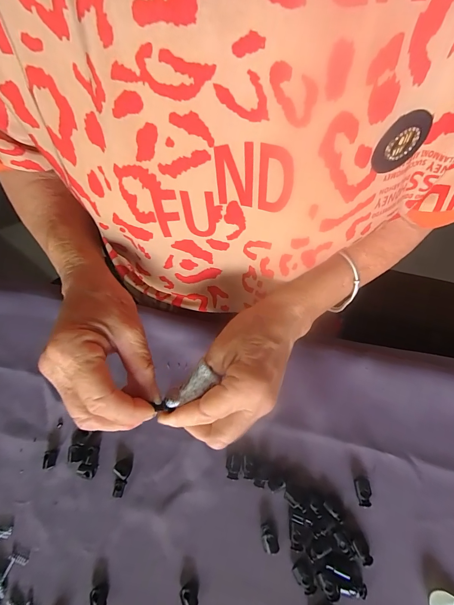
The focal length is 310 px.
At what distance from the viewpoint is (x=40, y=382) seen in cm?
30.5

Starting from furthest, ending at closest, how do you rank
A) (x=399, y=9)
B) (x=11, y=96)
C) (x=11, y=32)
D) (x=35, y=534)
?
(x=35, y=534)
(x=11, y=96)
(x=11, y=32)
(x=399, y=9)

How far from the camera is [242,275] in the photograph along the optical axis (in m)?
0.276

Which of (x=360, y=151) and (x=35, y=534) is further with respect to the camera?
(x=35, y=534)

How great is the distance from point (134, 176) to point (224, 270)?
0.369 feet

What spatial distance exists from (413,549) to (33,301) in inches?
16.74

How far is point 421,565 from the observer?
0.249 metres

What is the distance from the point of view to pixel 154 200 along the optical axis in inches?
8.18

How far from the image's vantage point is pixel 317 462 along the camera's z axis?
27.7 cm

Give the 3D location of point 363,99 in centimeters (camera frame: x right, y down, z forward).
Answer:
(6.7, -10.1, 15.3)

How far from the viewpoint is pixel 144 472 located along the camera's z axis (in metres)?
0.277

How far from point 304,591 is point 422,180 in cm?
31.7

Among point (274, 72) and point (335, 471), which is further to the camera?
point (335, 471)

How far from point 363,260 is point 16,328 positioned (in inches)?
13.80

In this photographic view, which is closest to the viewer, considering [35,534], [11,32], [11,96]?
[11,32]

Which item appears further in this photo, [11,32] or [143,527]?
[143,527]

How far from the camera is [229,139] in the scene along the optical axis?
17.1 centimetres

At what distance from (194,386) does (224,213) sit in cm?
12.8

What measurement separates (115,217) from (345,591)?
1.087 ft

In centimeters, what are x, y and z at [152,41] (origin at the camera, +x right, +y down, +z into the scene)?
(-3.3, -11.5, 13.6)

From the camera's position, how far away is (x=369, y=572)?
246 mm

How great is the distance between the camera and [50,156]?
0.218m

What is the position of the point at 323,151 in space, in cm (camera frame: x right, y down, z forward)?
(5.4, -8.5, 17.4)
